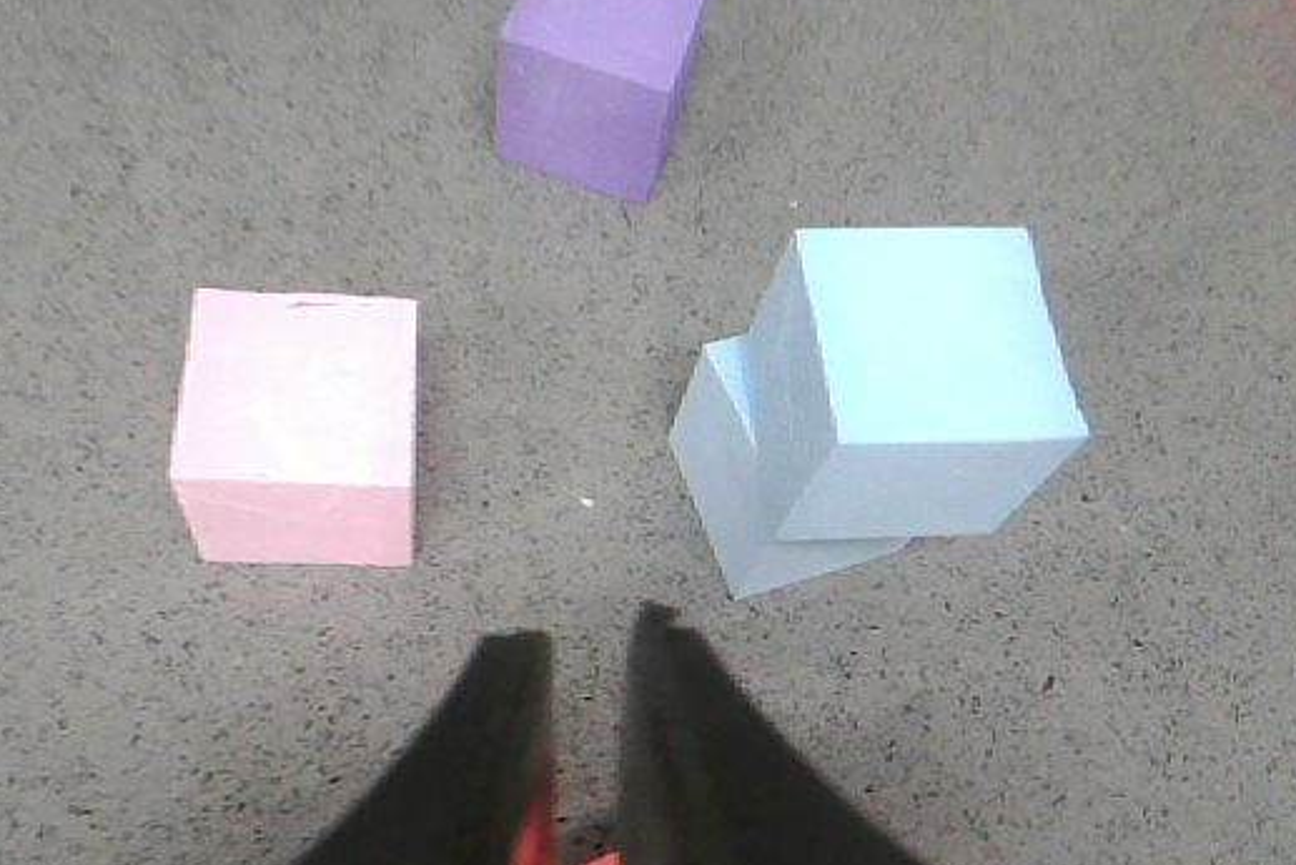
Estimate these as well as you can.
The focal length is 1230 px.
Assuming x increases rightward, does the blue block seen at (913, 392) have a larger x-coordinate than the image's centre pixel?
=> Yes.
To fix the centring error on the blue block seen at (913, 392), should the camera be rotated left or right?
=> Right.
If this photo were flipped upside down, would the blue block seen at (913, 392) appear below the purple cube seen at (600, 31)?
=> No.
